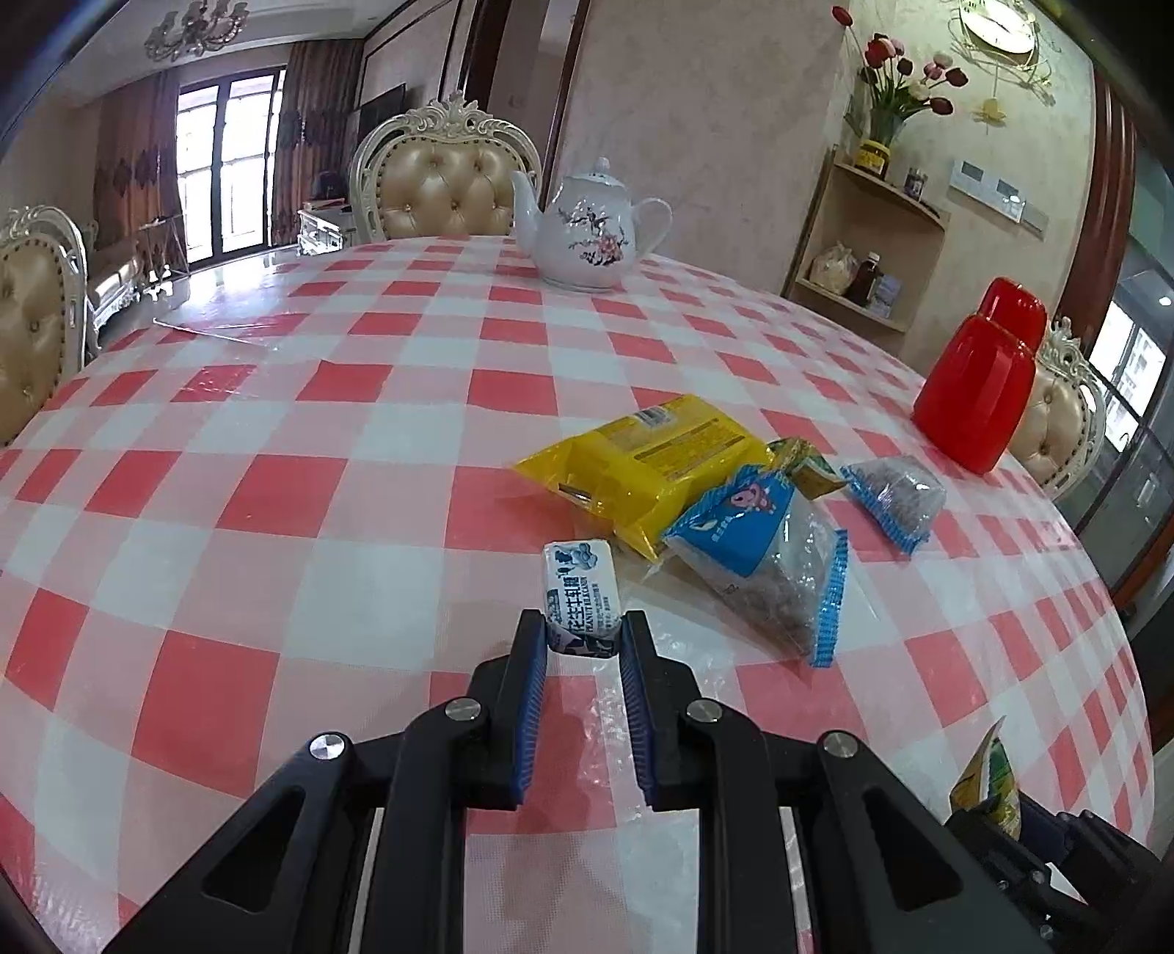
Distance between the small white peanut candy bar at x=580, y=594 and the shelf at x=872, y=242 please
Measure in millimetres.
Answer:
about 1311 mm
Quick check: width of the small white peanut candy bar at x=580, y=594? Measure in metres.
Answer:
about 0.02 m
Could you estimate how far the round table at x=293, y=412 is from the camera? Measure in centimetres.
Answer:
about 22 cm
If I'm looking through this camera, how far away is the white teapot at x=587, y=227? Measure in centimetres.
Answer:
about 42 cm
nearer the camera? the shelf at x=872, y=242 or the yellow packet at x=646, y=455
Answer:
the yellow packet
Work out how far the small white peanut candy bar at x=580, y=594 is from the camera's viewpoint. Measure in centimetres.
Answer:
about 12 cm
